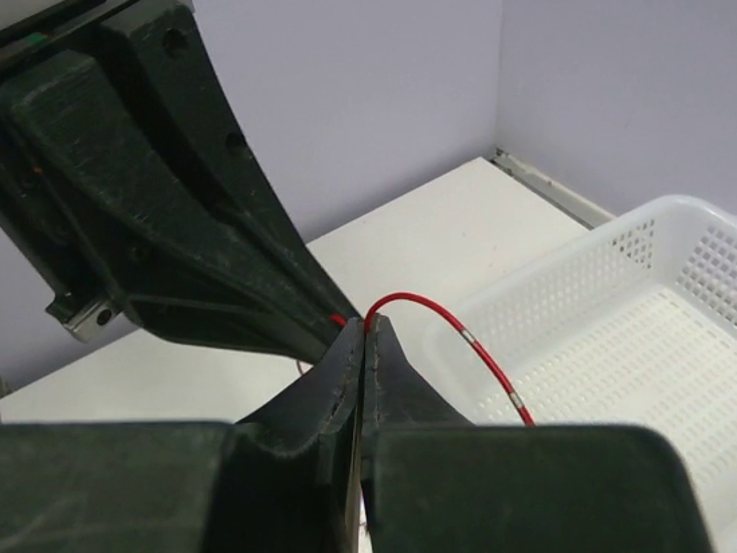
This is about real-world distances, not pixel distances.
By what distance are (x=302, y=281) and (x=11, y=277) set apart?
1.703ft

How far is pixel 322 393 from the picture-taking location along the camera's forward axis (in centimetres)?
9.1

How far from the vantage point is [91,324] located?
185mm

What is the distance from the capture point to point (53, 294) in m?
0.59

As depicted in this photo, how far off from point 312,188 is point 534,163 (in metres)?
0.33

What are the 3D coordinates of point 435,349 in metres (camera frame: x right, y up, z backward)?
(0.057, -0.062, -0.452)

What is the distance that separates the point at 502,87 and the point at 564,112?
116mm

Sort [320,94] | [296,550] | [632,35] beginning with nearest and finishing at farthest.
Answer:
[296,550] < [632,35] < [320,94]

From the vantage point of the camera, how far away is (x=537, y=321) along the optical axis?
20.85 inches

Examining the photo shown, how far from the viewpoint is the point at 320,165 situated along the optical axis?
2.223ft

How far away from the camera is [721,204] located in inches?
21.26

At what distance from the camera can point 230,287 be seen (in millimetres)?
167

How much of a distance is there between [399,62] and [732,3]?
1.144ft

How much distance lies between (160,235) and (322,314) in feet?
0.18

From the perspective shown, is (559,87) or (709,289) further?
(559,87)

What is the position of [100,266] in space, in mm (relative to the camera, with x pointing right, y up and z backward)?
(-83, 3, -167)

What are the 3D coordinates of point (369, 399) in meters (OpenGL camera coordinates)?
(0.000, -0.020, -0.088)

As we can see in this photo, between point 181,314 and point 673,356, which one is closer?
point 181,314

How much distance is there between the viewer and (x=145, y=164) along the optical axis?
143mm

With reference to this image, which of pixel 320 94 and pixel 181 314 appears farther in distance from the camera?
pixel 320 94

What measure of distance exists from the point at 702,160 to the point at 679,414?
0.862ft

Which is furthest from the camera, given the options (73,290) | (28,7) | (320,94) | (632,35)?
(320,94)

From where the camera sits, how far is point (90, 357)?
62.9 cm
